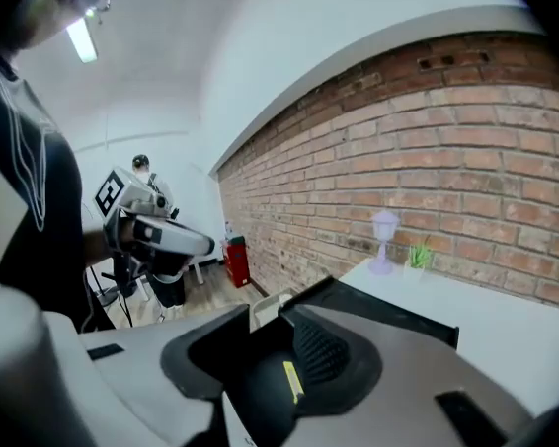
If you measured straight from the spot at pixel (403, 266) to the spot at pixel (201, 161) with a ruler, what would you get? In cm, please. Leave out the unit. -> 242.7
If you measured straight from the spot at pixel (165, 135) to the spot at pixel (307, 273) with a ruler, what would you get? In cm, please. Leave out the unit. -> 250.6
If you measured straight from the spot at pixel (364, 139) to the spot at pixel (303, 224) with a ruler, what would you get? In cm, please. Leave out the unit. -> 48.0
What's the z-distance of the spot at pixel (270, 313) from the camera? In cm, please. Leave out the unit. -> 81.8
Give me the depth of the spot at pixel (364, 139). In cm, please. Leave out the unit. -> 43.7
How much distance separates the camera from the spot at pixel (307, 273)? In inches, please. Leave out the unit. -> 32.2
